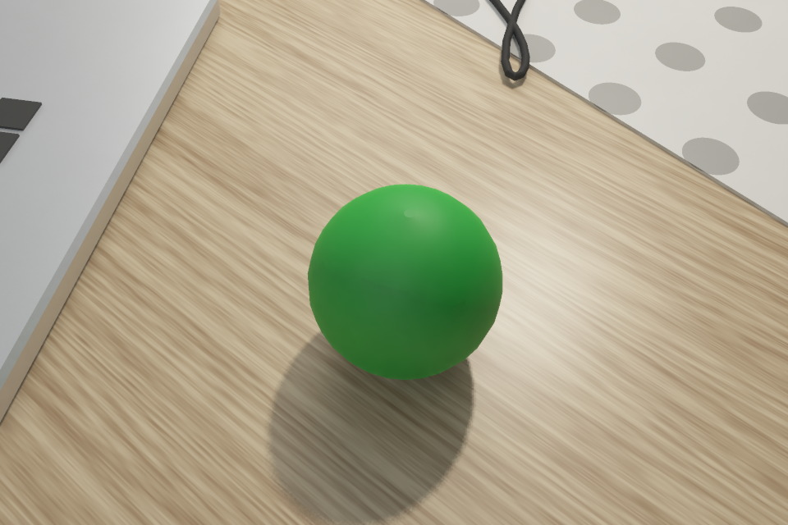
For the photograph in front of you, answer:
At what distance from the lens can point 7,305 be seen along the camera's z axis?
0.810 feet

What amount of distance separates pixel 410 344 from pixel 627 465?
7.5 centimetres

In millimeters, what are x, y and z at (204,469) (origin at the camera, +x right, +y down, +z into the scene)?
(-53, 58, 226)

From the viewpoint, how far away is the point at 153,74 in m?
0.33

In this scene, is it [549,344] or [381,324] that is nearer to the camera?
[381,324]

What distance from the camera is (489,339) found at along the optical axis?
25.9 centimetres

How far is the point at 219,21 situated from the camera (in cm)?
37.2

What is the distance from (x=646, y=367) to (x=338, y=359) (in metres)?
0.10

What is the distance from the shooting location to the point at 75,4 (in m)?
0.36

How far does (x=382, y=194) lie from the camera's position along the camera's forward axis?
0.22m

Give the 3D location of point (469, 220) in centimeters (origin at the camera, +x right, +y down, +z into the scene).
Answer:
(2.1, -1.2, 22.2)

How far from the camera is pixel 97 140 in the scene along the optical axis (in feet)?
0.98

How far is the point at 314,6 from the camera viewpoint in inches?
15.06

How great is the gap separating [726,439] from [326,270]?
0.13 meters

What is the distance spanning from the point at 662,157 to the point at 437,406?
0.15m

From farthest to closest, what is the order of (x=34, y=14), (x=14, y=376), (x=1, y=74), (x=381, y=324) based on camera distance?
(x=34, y=14)
(x=1, y=74)
(x=14, y=376)
(x=381, y=324)

